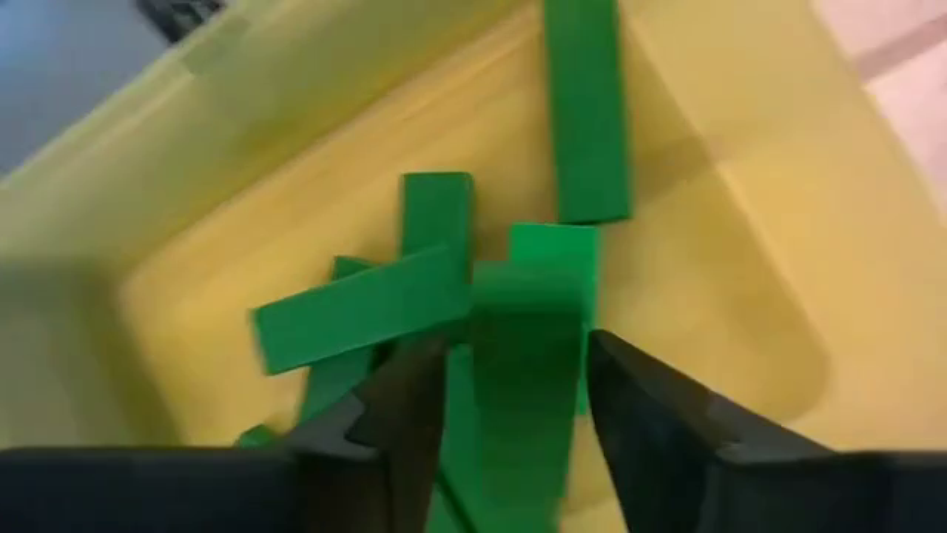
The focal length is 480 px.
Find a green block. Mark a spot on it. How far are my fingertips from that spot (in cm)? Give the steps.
Where the fingertips would meet: at (521, 354), depth ≈ 11.0 cm
Green block: at (586, 91), depth ≈ 15.5 cm
Ahead = object depth - fingertip depth = 15.5 - 11.0 = 4.5 cm
Right of the fingertips ≈ 2.6 cm
Down from the fingertips ≈ -7.7 cm
Straight-line distance = √(ahead² + right² + down²) = √(4.5² + 2.6² + (-7.7)²) = 9.3 cm
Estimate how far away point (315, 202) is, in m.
0.19
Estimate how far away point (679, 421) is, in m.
0.07
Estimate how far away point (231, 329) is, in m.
0.20
